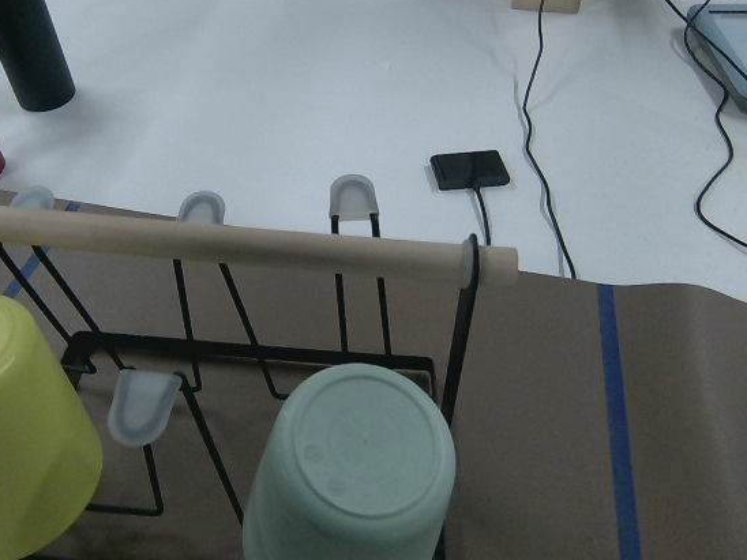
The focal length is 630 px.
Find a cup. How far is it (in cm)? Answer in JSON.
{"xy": [355, 478], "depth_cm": 18.7}
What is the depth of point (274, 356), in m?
0.390
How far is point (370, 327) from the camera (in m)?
0.410
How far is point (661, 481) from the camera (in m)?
0.334
